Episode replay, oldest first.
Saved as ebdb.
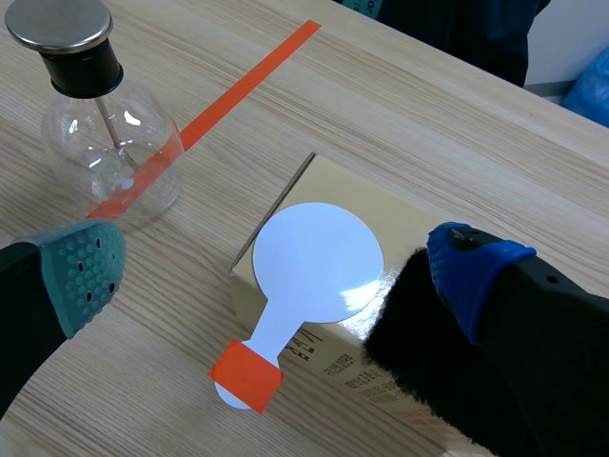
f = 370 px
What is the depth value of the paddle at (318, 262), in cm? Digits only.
20.3
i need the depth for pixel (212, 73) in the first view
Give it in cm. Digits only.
41.0
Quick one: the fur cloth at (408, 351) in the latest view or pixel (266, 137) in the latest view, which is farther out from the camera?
pixel (266, 137) in the latest view
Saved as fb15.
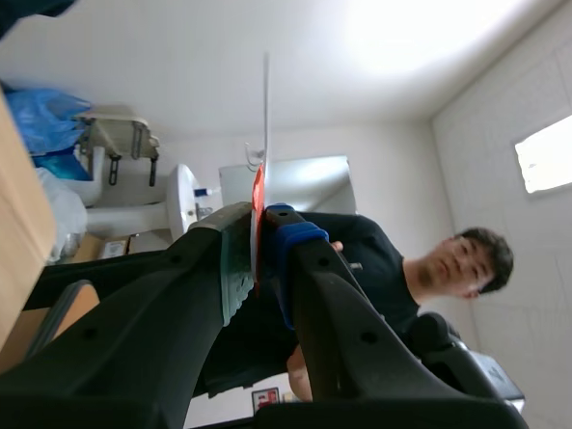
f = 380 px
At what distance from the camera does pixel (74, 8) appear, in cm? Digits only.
124.7
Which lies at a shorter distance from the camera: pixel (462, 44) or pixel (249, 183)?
pixel (462, 44)
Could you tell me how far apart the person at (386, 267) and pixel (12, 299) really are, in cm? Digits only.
81.9
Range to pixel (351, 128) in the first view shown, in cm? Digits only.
39.4
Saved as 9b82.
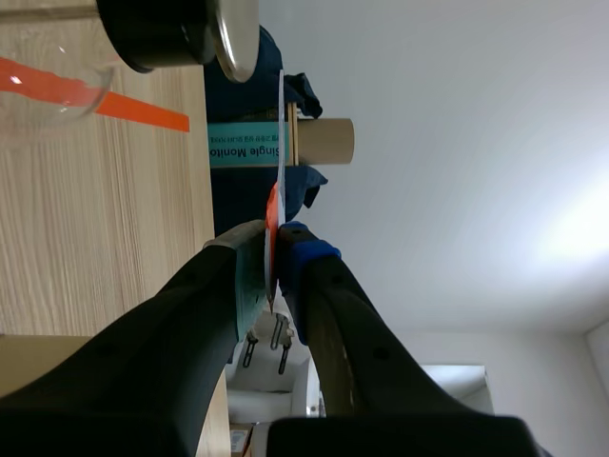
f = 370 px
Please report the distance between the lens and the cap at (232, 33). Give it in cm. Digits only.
11.6
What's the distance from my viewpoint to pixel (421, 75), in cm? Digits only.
101.5
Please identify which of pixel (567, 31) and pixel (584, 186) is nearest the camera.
pixel (567, 31)
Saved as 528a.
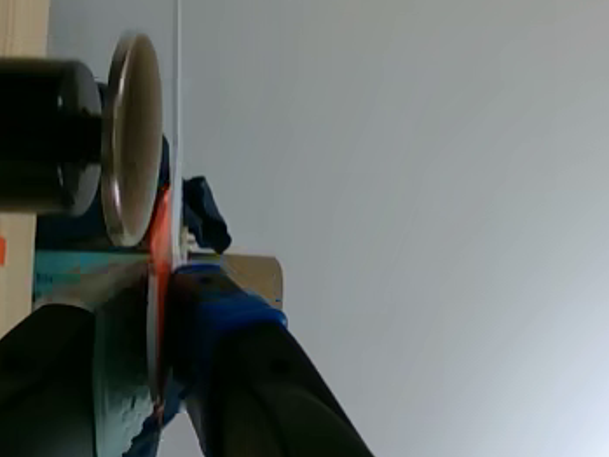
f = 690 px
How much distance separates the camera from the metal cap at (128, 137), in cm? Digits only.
14.8
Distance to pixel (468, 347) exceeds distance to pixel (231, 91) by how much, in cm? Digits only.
28.2
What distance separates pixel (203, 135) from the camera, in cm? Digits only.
109.0
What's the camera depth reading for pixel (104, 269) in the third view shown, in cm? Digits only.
29.1
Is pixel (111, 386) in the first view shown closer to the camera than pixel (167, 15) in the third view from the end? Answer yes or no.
yes
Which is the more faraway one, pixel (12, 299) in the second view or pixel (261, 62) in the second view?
pixel (261, 62) in the second view
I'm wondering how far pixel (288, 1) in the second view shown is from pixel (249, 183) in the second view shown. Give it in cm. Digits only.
135.0
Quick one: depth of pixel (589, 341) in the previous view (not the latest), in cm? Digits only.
217.4
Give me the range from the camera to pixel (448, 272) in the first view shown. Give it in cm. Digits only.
10.7
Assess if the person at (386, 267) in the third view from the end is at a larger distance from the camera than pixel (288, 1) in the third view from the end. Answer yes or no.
no
